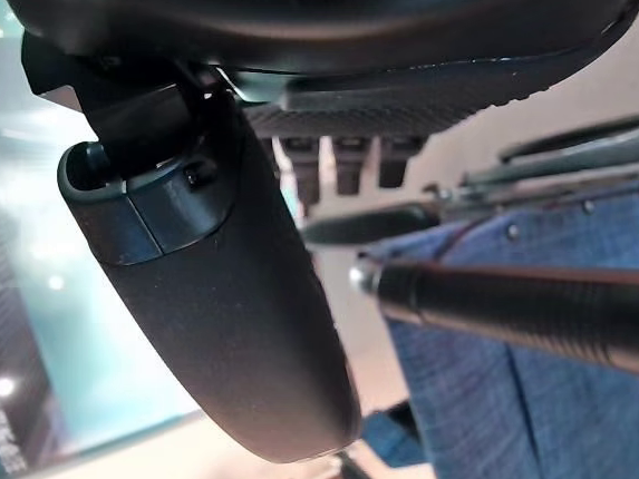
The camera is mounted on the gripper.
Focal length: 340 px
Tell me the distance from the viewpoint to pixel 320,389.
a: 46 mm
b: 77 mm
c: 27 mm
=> b
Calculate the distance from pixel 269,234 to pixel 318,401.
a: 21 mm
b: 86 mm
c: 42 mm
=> c
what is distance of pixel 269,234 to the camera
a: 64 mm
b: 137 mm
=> a
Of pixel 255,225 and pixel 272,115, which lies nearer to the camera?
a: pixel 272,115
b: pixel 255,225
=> b
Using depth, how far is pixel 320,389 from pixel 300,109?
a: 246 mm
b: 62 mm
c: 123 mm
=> b
